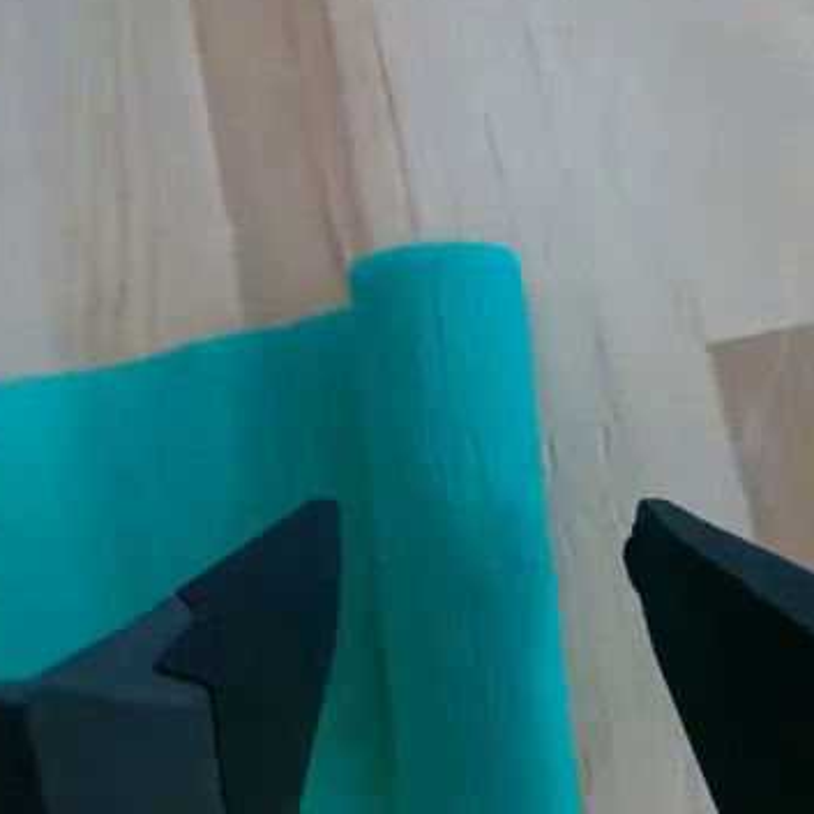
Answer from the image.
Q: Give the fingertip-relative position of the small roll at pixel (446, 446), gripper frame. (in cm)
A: left: 1 cm, up: 1 cm, forward: 1 cm
